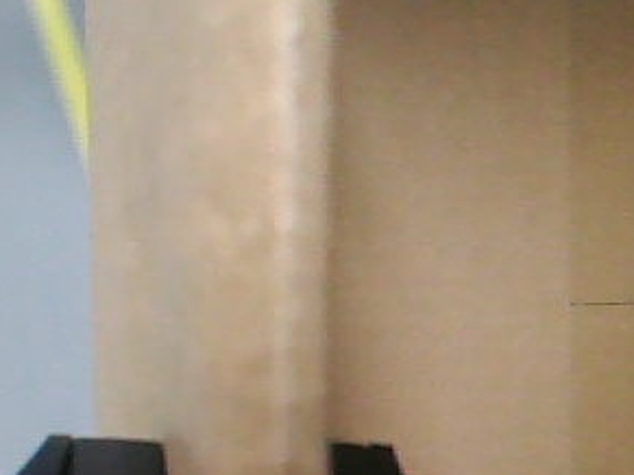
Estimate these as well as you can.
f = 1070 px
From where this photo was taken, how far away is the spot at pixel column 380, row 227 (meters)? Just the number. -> 0.322
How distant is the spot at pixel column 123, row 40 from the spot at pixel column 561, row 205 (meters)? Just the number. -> 0.203
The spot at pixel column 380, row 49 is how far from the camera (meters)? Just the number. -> 0.324
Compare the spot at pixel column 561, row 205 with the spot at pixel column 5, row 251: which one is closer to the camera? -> spot at pixel column 561, row 205
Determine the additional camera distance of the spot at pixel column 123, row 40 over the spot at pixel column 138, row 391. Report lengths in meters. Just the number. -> 0.027
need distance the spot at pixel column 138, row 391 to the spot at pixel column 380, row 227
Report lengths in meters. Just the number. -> 0.182
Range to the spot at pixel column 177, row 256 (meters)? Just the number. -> 0.110
